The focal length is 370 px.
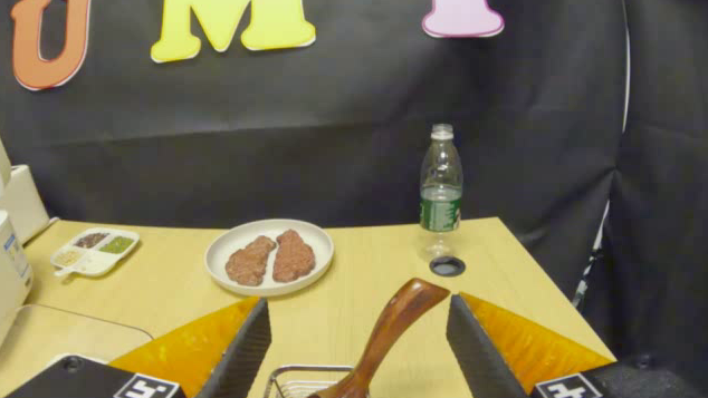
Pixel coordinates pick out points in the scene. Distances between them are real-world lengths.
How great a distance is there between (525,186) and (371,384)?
631 mm

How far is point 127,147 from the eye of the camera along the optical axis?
67.2cm

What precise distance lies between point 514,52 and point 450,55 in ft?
0.486

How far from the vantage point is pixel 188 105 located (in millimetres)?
657

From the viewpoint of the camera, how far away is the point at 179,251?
577mm

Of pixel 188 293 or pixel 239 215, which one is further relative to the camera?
pixel 239 215

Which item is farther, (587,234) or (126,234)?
(587,234)

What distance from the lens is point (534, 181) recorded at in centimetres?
76.1

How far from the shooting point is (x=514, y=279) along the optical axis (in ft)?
1.529

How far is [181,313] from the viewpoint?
422mm

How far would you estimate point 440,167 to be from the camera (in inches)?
19.29

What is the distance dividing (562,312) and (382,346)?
289 mm

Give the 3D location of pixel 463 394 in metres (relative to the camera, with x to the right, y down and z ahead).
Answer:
(0.108, 0.226, 0.298)

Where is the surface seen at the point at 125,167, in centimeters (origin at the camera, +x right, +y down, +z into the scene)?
(-51.5, -6.6, 68.9)

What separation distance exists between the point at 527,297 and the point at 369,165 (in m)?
0.436

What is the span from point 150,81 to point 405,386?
75.1cm

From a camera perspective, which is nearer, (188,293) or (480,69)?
(188,293)

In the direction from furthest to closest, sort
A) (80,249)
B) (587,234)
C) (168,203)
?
(587,234) → (168,203) → (80,249)

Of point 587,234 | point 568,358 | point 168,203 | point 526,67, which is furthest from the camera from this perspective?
point 587,234

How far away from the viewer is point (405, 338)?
386 millimetres

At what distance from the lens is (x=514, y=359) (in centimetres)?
9.5

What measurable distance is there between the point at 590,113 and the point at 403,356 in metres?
0.728

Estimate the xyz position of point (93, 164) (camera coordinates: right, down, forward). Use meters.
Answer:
(-0.608, -0.073, 0.671)
